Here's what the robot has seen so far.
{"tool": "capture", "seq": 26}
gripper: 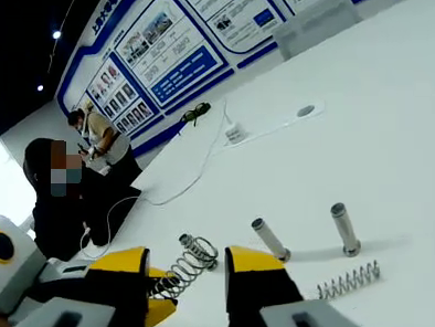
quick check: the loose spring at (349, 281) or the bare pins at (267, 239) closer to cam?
The loose spring.

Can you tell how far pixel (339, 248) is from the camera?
179 millimeters.

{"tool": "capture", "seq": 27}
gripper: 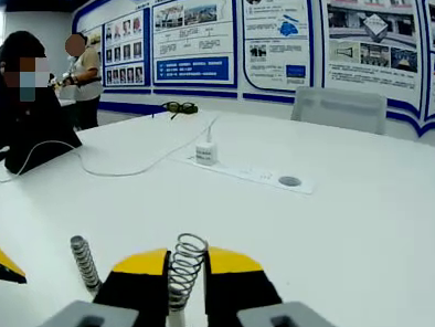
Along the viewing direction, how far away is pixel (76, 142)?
544 millimeters.

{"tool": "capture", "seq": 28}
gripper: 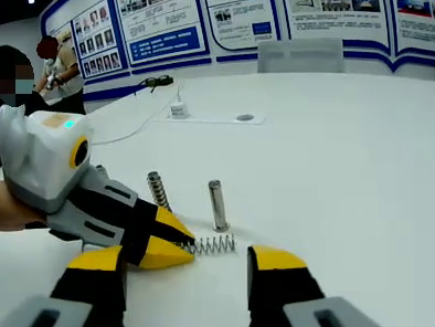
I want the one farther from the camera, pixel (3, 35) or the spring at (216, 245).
Pixel (3, 35).

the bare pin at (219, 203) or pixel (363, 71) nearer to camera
The bare pin at (219, 203).

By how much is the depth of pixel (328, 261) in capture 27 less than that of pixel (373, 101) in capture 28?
284 millimeters.

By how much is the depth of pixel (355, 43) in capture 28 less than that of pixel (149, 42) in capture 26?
775 millimeters.

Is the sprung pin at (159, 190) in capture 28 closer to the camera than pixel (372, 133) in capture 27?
Yes.

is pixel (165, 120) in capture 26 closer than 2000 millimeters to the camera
No.

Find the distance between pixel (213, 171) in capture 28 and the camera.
338 millimeters.

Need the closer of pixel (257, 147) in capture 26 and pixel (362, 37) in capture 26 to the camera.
Pixel (257, 147) in capture 26.

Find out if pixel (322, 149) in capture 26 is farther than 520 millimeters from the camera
No.

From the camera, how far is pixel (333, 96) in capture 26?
404 millimeters.

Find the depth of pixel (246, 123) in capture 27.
856 millimeters.

